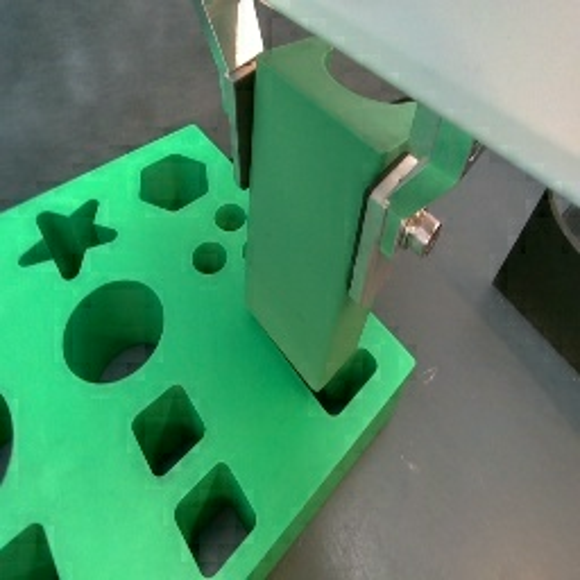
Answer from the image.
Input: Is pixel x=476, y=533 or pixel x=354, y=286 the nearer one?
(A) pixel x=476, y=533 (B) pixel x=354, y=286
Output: (B)
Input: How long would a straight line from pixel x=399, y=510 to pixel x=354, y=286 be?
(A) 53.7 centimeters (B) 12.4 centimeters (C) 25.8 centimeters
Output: (B)
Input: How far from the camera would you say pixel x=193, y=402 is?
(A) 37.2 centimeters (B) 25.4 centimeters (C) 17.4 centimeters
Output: (C)
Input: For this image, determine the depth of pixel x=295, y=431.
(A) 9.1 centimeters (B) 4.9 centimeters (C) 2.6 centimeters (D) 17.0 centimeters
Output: (D)
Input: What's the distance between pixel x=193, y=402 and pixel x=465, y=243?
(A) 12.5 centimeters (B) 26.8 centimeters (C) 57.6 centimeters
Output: (B)
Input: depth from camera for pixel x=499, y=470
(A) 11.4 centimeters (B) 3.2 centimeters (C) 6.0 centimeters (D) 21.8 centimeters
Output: (D)
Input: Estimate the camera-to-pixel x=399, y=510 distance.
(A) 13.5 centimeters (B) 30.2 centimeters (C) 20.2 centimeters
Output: (C)
